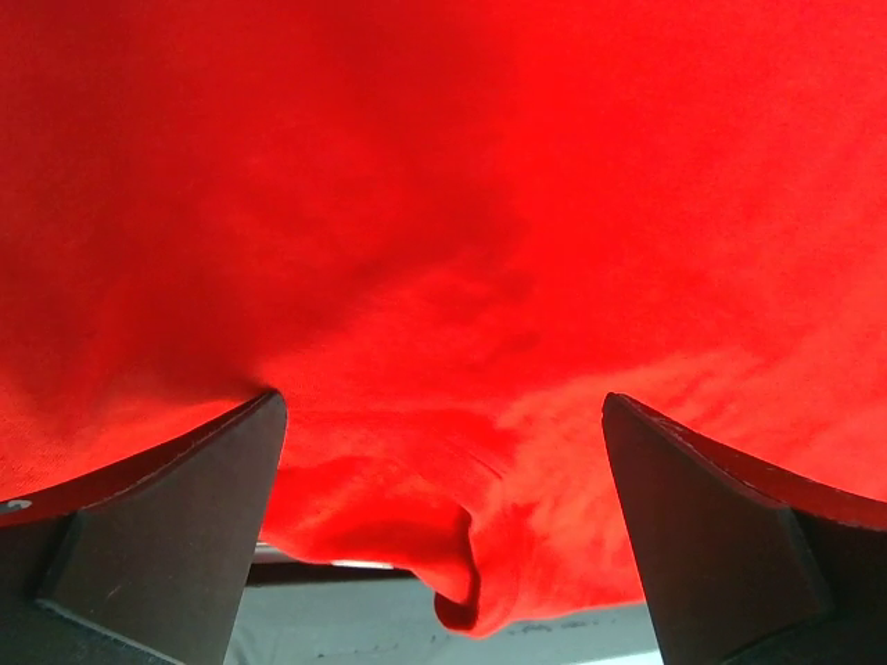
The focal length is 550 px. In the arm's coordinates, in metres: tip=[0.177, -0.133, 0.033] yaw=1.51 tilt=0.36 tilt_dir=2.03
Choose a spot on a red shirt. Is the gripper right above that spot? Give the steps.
Red shirt: at (445, 220)
Where the gripper would land: (414, 360)
Gap right in the image ~ 0.013 m
Gap up in the image ~ 0.041 m
Image right, in the arm's axes = (cos(yaw), sin(yaw)) = (cos(1.51), sin(1.51)) = (0.061, 0.998)
Image up, in the arm's axes = (-sin(yaw), cos(yaw)) = (-0.998, 0.061)
Move = gap right * image right + gap up * image up = 0.013 * (0.061, 0.998) + 0.041 * (-0.998, 0.061) = (-0.040, 0.015) m
Target = tip + move = (0.177, -0.133) + (-0.040, 0.015) = (0.137, -0.118) m
Distance to move = sqrt((-0.040)**2 + 0.015**2) = 0.043 m
Lined up (within 0.02 m)? 0.043 >= 0.02, so no
